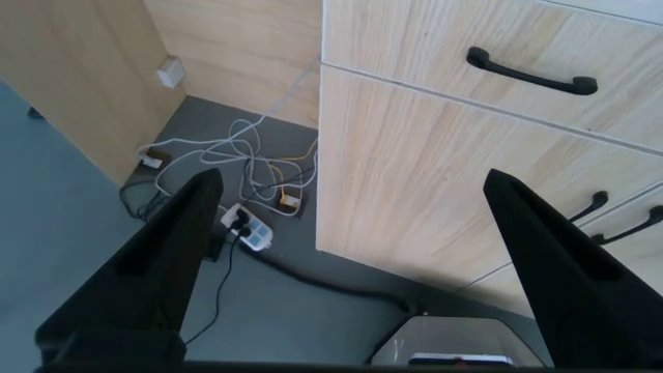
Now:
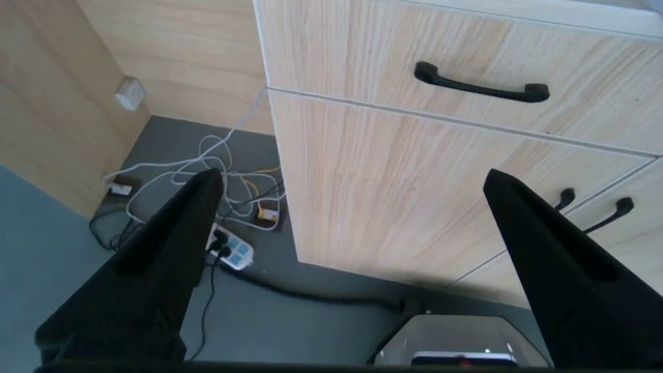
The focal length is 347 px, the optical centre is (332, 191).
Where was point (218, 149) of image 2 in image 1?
[247, 133]
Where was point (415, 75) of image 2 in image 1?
[467, 59]
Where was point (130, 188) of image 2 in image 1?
[160, 161]
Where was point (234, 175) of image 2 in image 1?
[261, 160]
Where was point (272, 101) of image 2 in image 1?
[323, 76]
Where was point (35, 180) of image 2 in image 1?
[77, 143]
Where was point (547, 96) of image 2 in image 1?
[595, 90]
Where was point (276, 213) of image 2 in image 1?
[297, 200]
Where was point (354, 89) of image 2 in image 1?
[404, 71]
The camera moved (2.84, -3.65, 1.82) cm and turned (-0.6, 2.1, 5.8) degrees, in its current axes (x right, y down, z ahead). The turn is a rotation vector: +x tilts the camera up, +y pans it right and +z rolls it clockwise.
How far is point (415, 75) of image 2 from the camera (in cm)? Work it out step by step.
Match in image 1: (467, 59)
Lens distortion: small
Without the rotation = (467, 59) rotated by (0.6, -2.1, -5.8) degrees = (439, 44)
Parallax in y = 44 - 75 = -31 px
Pixels from centre = 44 - 191 = -147 px
Depth = (focal length × move down - pixels from centre × move ahead) / parallax = (347 × (-3.65) - (-147) × 1.82) / (-31) = (-1266.55 - (-267.54)) / (-31) = -999.01 / (-31) = 32.2 cm
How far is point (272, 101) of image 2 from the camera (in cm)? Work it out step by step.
Match in image 1: (323, 76)
Lens distortion: small
Without the rotation = (323, 76) rotated by (0.6, -2.1, -5.8) degrees = (298, 74)
Parallax in y = 74 - 101 = -27 px
Pixels from centre = 74 - 191 = -117 px
Depth = (focal length × move down - pixels from centre × move ahead) / parallax = (347 × (-3.65) - (-117) × 1.82) / (-27) = (-1266.55 - (-212.94)) / (-27) = -1053.61 / (-27) = 39.0 cm
